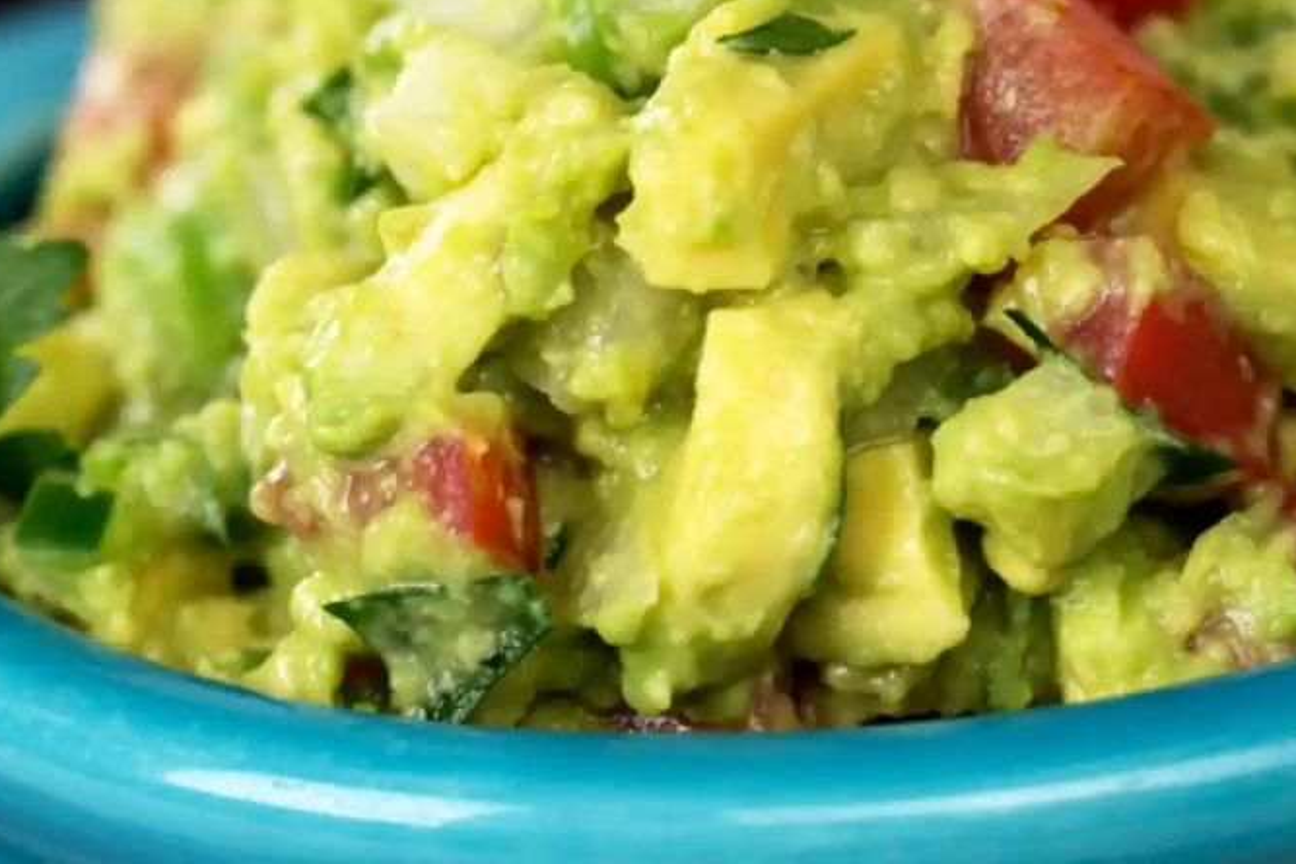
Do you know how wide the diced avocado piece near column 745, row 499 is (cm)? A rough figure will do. Approximately 1 centimetre
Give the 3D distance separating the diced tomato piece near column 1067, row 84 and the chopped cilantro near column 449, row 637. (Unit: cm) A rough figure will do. Approximately 5 centimetres
